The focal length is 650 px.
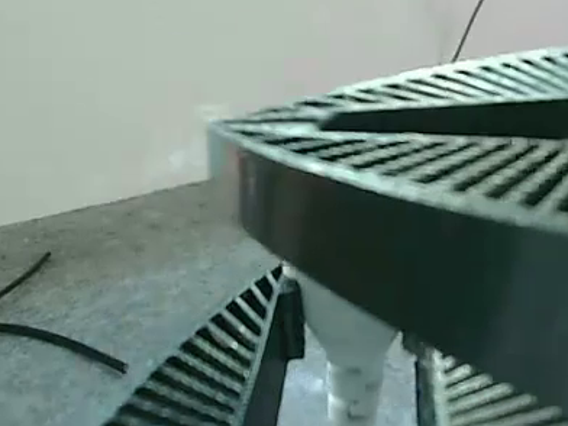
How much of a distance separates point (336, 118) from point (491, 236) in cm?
4.4

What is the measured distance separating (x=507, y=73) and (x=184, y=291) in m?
0.349

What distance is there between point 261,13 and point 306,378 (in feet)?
1.060

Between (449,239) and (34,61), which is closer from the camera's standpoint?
(449,239)

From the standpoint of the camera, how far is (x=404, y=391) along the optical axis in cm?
34.4

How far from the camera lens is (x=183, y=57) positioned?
527 millimetres

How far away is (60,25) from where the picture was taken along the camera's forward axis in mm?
465

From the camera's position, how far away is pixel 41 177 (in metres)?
0.506

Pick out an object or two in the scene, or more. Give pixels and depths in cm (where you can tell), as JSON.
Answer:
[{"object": "white plug", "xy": [344, 365], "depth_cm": 12.9}, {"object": "black cord", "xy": [6, 328]}]

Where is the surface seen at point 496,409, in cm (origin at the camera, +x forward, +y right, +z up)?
(8.4, 2.7, -2.5)

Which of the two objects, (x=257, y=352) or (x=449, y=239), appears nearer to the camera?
(x=449, y=239)

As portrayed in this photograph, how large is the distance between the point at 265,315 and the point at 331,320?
0.016m

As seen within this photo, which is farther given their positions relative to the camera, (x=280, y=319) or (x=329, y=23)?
(x=329, y=23)

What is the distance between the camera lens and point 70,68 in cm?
48.3

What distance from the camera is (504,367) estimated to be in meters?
0.062

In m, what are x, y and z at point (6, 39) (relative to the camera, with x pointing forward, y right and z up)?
(0.451, -0.182, 0.115)

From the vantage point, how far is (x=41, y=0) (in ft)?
1.481

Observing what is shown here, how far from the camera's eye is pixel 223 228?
1.699 feet
